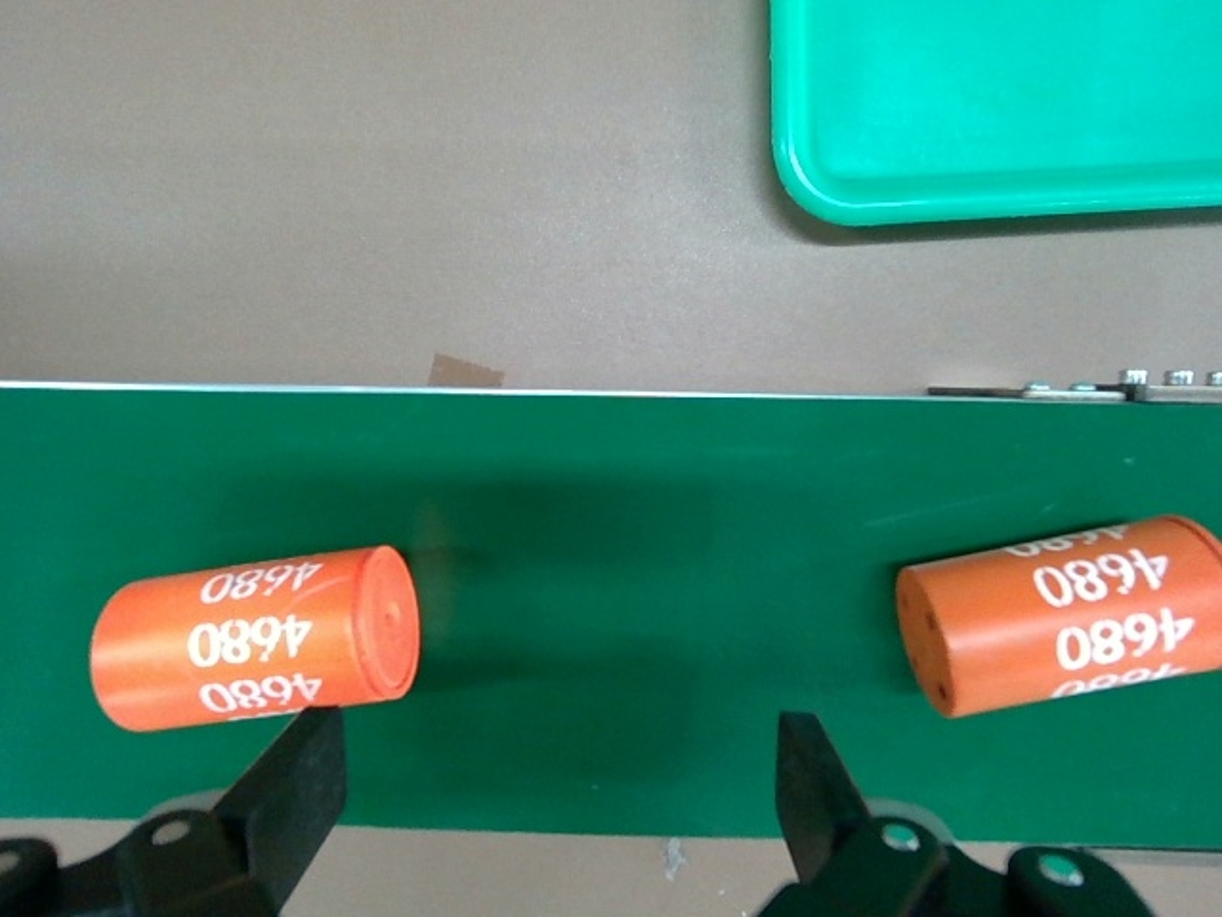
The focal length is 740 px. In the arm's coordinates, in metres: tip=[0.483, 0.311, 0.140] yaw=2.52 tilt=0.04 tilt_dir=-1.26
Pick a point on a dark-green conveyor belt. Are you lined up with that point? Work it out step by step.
Dark-green conveyor belt: pixel (631, 553)
Going straight down, the gripper lands at: (587, 623)
Error right in the image: about 0.014 m
Error up in the image: about 0.024 m
Image right, in the arm's axes = (cos(yaw), sin(yaw)) = (cos(2.52), sin(2.52)) = (-0.813, 0.582)
Image up, in the arm's axes = (-sin(yaw), cos(yaw)) = (-0.582, -0.813)
Move = error right * image right + error up * image up = 0.014 * (-0.813, 0.582) + 0.024 * (-0.582, -0.813) = (-0.025, -0.011) m
Goal = tip + move = (0.483, 0.311) + (-0.025, -0.011) = (0.458, 0.300) m
Distance to move = sqrt((-0.025)^2 + (-0.011)^2) = 0.027 m
Lined up (within 0.02 m)? 0.027 >= 0.02, so no
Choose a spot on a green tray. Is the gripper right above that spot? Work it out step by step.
Green tray: pixel (995, 117)
Going straight down, the gripper lands at: (587, 623)
Error right in the image: about 0.157 m
Error up in the image: about 0.179 m
Image right, in the arm's axes = (cos(yaw), sin(yaw)) = (cos(2.52), sin(2.52)) = (-0.813, 0.582)
Image up, in the arm's axes = (-sin(yaw), cos(yaw)) = (-0.582, -0.813)
Move = error right * image right + error up * image up = 0.157 * (-0.813, 0.582) + 0.179 * (-0.582, -0.813) = (-0.232, -0.054) m
Goal = tip + move = (0.483, 0.311) + (-0.232, -0.054) = (0.251, 0.257) m
Distance to move = sqrt((-0.232)^2 + (-0.054)^2) = 0.238 m
Lined up (within 0.02 m)? 0.238 >= 0.02, so no
